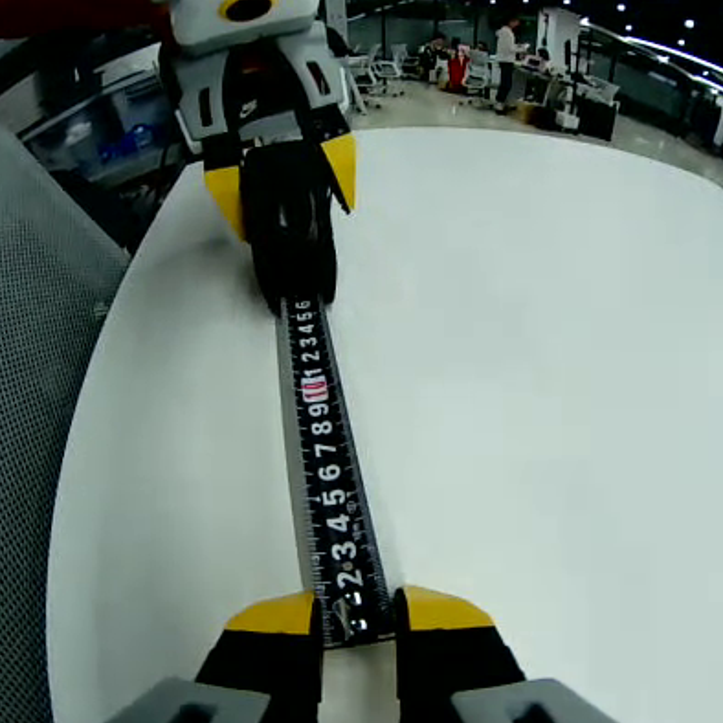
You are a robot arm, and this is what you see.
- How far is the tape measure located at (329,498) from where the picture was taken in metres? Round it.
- Close to 0.13 metres.
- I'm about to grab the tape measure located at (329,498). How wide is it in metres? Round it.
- Roughly 0.02 metres.
